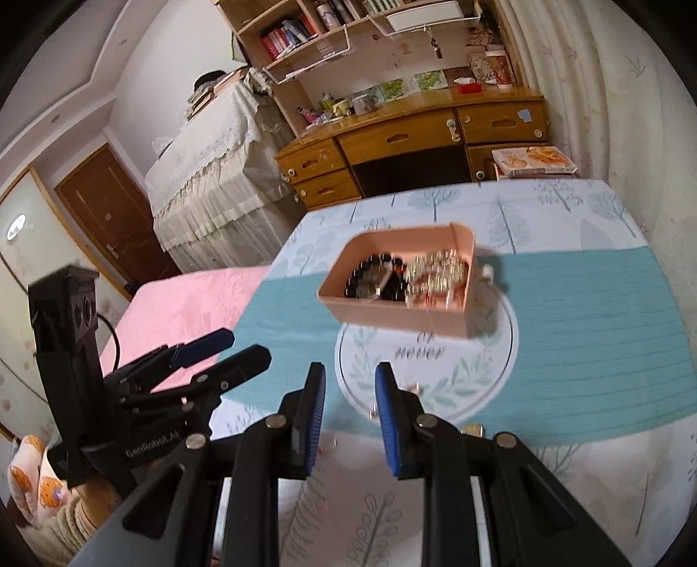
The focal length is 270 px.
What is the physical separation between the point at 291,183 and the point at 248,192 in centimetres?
23.3

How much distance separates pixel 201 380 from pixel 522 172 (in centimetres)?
81.7

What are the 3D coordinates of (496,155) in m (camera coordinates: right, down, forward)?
(0.459, -0.456, 0.653)

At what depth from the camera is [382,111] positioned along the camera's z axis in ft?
3.010

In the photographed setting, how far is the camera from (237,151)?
113.9cm

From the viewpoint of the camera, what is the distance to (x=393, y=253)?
0.379 metres

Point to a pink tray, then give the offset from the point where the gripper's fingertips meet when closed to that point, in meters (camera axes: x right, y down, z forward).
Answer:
[392, 314], offset (0.043, -0.022, 0.145)

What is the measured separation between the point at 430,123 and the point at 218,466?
3.487ft

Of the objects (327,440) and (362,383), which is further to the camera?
(362,383)

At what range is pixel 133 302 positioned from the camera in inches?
56.53

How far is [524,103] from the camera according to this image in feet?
1.884

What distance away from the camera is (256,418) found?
0.294 metres

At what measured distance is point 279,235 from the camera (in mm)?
1391

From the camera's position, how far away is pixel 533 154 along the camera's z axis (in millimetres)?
583

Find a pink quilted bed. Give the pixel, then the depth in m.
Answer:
(187, 305), 0.895 m

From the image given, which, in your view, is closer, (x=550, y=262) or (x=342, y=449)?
(x=342, y=449)

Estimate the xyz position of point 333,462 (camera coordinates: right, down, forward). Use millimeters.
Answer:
(-16, 157, 224)

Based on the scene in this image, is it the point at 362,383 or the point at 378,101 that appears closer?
the point at 362,383

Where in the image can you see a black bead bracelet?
[375,279]

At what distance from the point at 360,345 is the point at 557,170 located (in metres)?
0.734
